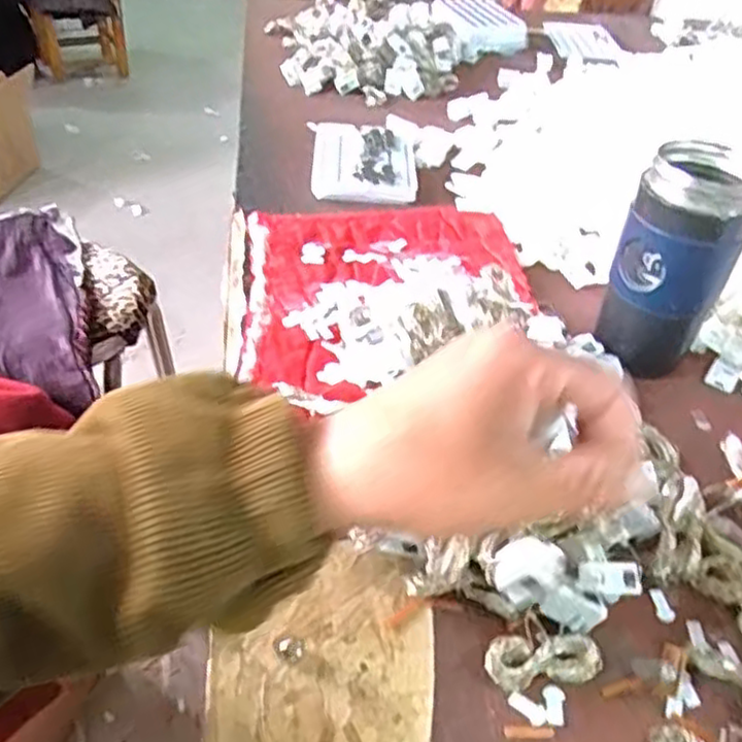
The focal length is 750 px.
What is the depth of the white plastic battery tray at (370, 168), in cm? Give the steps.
Edges: (311, 164), (415, 163)
True span: about 10.0 cm
Span in the image = sqrt((415 - 311)^2 + (164 - 163)^2) = 104 px
Distance = focal length * true span / span in the image = 750 * 10.0 / 104 = 72.1 cm
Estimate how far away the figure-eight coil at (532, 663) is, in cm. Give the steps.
Edges: (484, 667), (601, 652)
True span: about 5.5 cm
Span in the image = sqrt((601 - 484)^2 + (667 - 652)^2) = 118 px
Distance = focal length * true span / span in the image = 750 * 5.5 / 118 = 35.0 cm
